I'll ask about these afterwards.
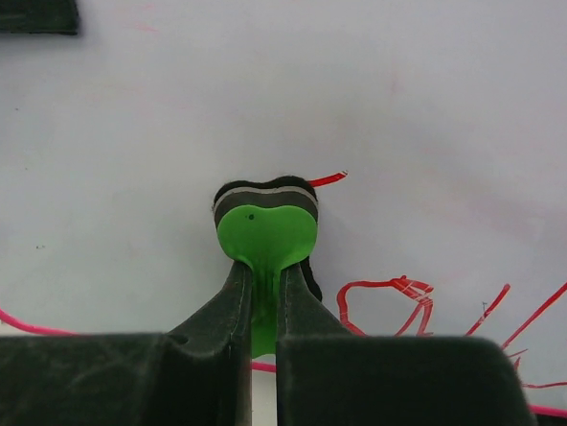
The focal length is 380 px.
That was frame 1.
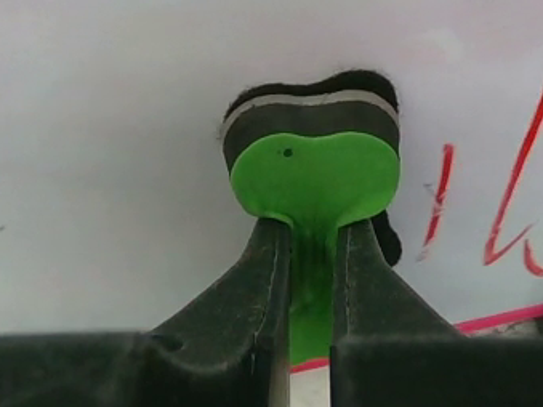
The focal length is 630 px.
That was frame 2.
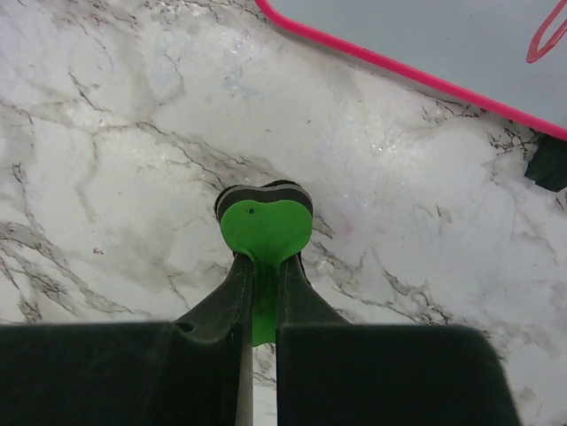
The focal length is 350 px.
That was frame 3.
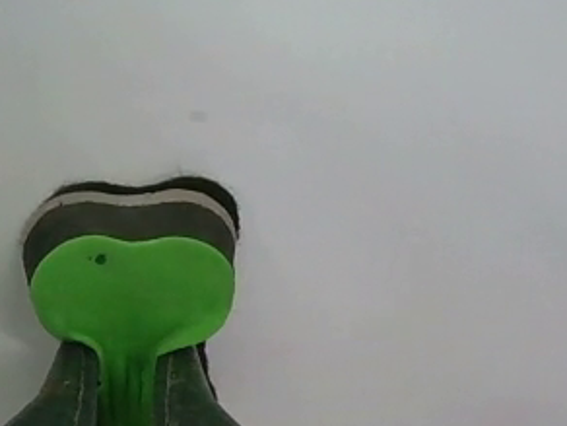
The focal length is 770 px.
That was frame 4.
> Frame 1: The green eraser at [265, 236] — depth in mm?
~124 mm.
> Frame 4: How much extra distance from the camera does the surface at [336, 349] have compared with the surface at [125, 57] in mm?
~35 mm.
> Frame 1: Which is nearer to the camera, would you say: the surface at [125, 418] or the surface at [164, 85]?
The surface at [125, 418].
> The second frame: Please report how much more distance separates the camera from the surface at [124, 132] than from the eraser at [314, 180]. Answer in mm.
~26 mm.
